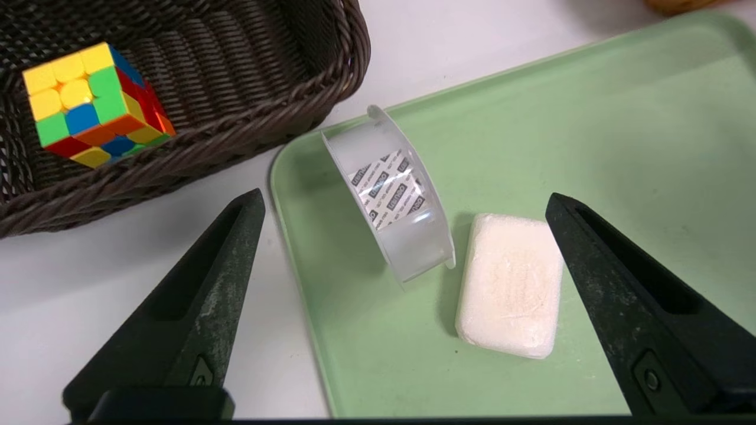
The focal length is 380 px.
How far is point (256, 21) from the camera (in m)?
0.312
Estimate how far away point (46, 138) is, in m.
0.228
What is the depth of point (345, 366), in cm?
25.8
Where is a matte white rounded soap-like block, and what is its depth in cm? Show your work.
Pixel: (511, 284)
Endpoints: (501, 351), (523, 218)
Apparent span = sqrt((523 - 501)^2 + (351 - 218)^2) = 135 px
True span: about 8.5 cm
Distance = focal length * true span / apparent span = 380 * 8.5 / 135 = 23.9 cm
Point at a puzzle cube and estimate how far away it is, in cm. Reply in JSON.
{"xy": [94, 103], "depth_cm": 23.2}
